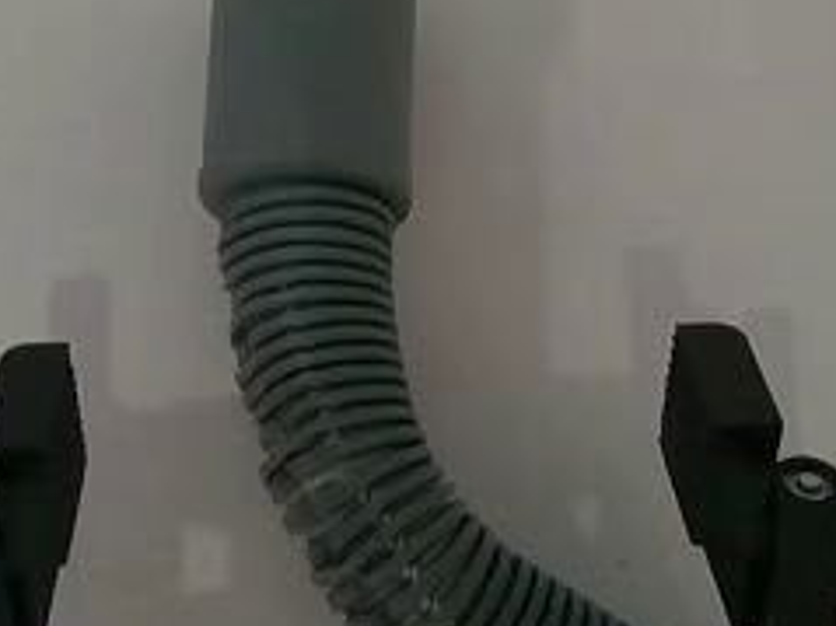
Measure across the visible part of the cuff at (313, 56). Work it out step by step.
Real size ≈ 2.7 cm
Endpoints: (208, 53), (411, 60)
Size in the image = √((411 - 208)² + (60 - 53)²) = 203 px
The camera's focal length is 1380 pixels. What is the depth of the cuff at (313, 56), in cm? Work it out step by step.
Distance from the camera = focal length × real size / size in the image = 1380 × 2.7 / 203 = 18.4 cm
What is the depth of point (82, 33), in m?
0.207
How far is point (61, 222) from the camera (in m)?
0.199
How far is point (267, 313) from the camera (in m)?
0.168
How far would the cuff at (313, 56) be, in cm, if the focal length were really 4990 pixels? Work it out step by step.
Distance from the camera = focal length × real size / size in the image = 4990 × 2.7 / 203 = 66.4 cm
